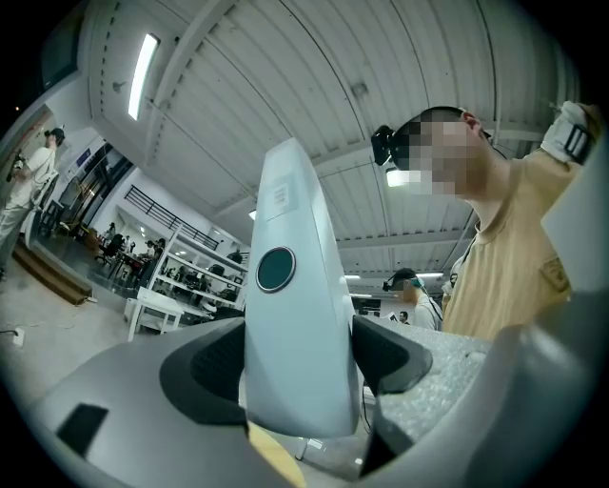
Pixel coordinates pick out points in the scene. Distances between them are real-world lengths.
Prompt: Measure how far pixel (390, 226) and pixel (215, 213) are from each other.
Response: 4.03 metres.

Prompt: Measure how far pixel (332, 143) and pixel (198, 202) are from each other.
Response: 3.32 metres.

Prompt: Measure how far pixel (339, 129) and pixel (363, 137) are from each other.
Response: 0.30 metres.

